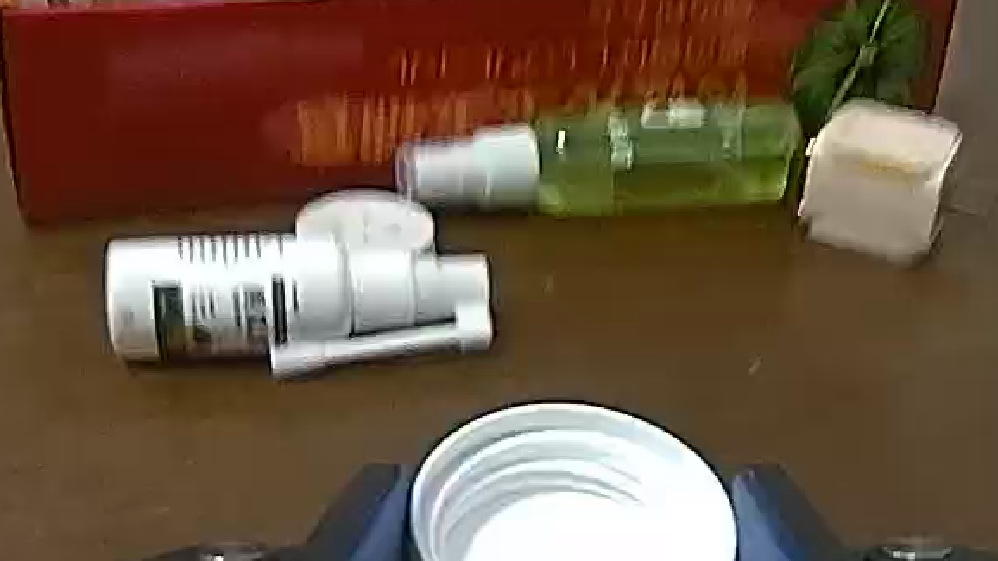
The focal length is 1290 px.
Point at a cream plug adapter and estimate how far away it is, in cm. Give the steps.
Pixel: (879, 161)
Edge pixels: (807, 164), (945, 197)
Size in the image = √((945 - 807)² + (197 - 164)²) = 142 px
Physical size ≈ 4.5 cm
Distance = focal length × physical size / size in the image = 1290 × 4.5 / 142 = 40.9 cm
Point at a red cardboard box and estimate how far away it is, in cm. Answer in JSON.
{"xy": [473, 66], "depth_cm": 40.0}
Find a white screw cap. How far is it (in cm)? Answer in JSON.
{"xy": [572, 549], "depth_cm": 15.0}
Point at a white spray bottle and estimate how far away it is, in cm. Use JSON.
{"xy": [275, 299], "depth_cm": 31.1}
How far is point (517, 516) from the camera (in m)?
0.15
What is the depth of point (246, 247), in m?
0.32
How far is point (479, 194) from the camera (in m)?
0.39
